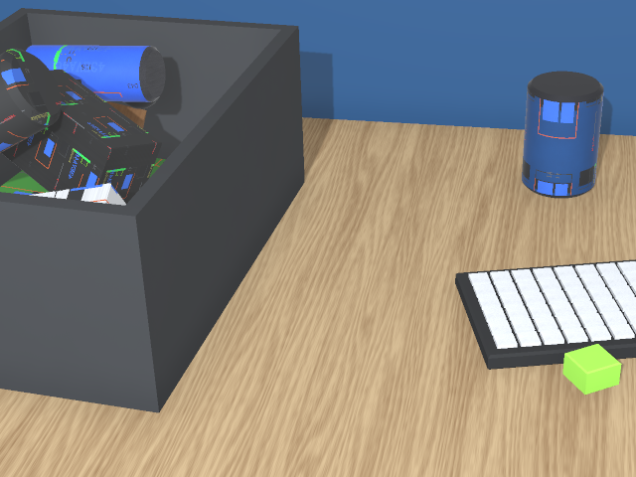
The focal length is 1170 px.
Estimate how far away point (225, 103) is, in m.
0.977
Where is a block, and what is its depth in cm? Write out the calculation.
Location: (591, 369)
Edge pixels: (567, 376), (617, 361)
Apparent span = √((617 - 567)² + (376 - 361)²) = 52 px
Physical span ≈ 4.0 cm
Distance = focal length × physical span / apparent span = 1170 × 4.0 / 52 = 90.0 cm
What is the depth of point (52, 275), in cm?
85.4
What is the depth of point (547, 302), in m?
0.984
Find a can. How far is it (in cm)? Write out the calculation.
Location: (561, 133)
Edge pixels: (558, 198), (566, 72)
Apparent span = √((566 - 558)² + (198 - 72)²) = 126 px
Physical span ≈ 12.6 cm
Distance = focal length × physical span / apparent span = 1170 × 12.6 / 126 = 117.0 cm
